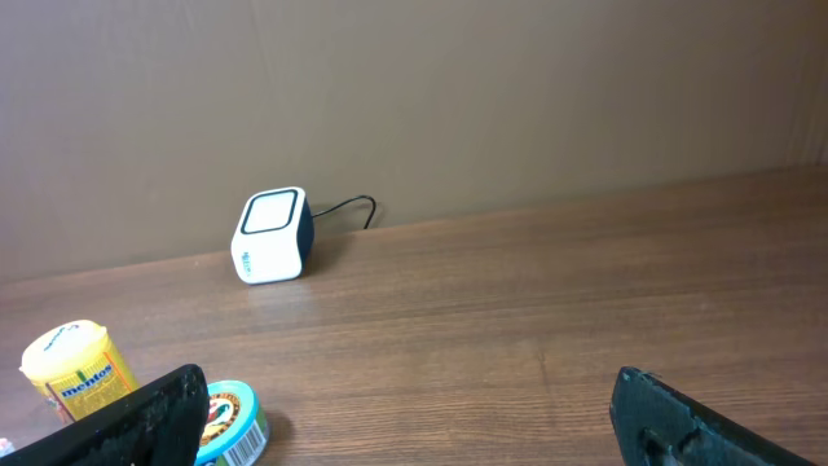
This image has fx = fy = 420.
Operator: Relative to the hand, does the small printed barcode at 249,445 fall on the left or right?
Robot: Left, as far as I can tell.
Operator: Tell me if the yellow bottle at 75,369 is further right than the fingers. Write 1 for yes and 0 for no.
Robot: 0
Operator: Tell me how much farther the gripper must advance to line up with the yellow bottle at 75,369. Report lengths in mm.
Robot: Estimated 170 mm.
Operator: Looking at the wrist camera feed, what's the up/down separation between the small printed barcode at 249,445 and the gripper's pointing line in mm?
Robot: Approximately 189 mm down.
Operator: How much more forward travel do the fingers need to be level with the small printed barcode at 249,445 in mm?
Robot: 132 mm.
